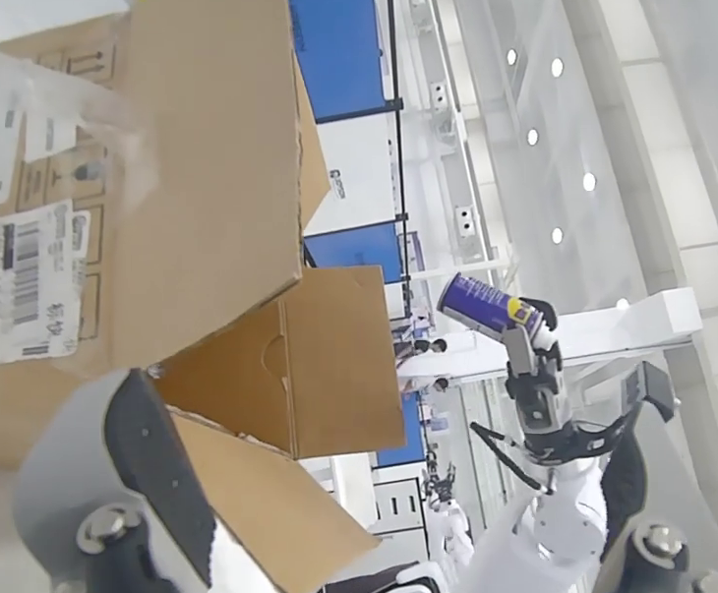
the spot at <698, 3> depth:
172 in
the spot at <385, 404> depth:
19 in
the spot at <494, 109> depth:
277 in
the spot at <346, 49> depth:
112 in
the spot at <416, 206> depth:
255 in
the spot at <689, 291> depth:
172 in
